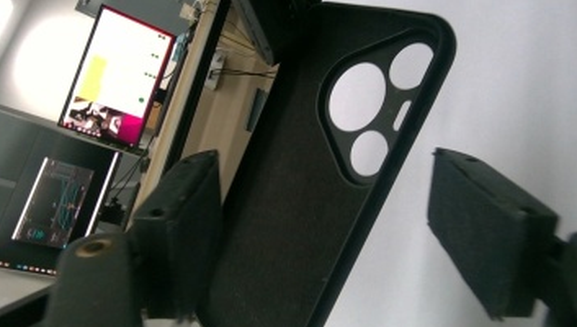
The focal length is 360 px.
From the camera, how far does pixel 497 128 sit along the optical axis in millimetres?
218

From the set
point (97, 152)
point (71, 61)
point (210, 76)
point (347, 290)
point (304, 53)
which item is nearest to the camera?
point (304, 53)

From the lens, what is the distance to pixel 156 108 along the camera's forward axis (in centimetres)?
185.0

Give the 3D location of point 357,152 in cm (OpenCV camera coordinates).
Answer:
(2.7, -0.4, 14.0)

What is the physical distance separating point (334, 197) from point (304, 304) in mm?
43

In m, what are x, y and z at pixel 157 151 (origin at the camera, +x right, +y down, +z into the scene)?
(-0.541, -0.051, 1.462)

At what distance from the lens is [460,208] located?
0.085 meters

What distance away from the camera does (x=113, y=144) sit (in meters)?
1.715

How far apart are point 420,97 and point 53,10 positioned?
181.31 inches

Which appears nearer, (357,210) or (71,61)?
(357,210)

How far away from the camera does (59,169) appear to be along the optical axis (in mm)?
1612

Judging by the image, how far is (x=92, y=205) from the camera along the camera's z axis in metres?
1.661

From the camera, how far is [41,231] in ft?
5.126

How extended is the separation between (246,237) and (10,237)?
1.804 metres

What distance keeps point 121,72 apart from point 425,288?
1811 millimetres

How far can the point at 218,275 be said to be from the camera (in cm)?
17.8

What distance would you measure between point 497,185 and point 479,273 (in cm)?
2.0

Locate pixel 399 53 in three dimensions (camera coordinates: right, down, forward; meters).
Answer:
(0.043, -0.042, 0.134)

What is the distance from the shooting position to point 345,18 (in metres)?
0.148

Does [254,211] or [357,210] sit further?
[254,211]

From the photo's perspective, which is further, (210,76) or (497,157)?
(210,76)

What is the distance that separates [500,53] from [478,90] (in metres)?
0.028

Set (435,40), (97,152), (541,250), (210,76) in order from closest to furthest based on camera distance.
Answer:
(541,250)
(435,40)
(210,76)
(97,152)
